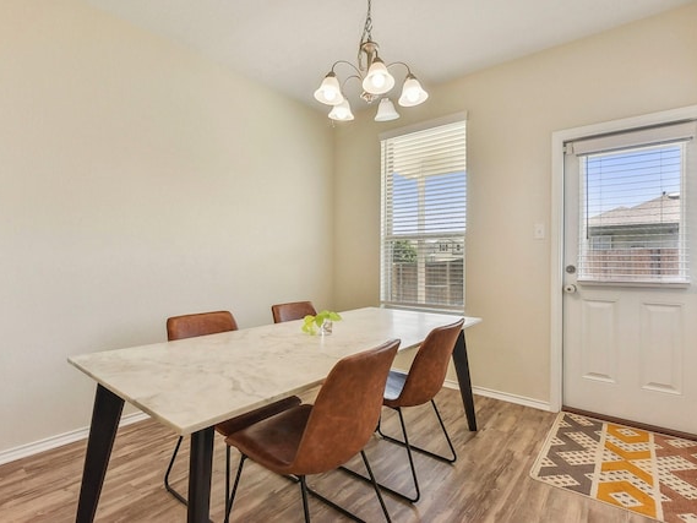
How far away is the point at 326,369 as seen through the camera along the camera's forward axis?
4.72 feet

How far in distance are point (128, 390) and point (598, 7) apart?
3.16m

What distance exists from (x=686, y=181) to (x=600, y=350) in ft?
3.90

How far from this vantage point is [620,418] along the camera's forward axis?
8.46ft

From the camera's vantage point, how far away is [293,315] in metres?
2.63

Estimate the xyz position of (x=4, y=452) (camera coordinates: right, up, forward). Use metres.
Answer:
(-1.87, -1.04, 2.08)

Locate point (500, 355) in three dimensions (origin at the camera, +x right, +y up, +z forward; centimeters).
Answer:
(119, -74, 302)

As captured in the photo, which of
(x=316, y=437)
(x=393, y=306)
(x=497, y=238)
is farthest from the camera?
(x=393, y=306)

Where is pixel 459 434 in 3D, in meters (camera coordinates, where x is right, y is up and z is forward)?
(0.71, -1.10, 2.44)

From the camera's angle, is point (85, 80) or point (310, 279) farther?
point (310, 279)

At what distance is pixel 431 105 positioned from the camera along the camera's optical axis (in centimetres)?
338

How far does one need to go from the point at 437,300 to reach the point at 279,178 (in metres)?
1.81

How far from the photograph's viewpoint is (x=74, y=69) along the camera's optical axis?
7.52 feet

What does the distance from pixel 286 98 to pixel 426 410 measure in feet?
9.67

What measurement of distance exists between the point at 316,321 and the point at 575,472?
5.14 ft

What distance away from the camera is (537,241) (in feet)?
9.34

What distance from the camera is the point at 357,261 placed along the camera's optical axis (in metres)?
3.93

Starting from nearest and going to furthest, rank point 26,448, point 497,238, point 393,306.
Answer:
point 26,448, point 497,238, point 393,306

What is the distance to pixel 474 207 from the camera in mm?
3150

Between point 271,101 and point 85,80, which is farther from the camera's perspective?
point 271,101

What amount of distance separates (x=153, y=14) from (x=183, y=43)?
331mm

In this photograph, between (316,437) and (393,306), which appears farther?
(393,306)

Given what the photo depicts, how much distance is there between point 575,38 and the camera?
266cm
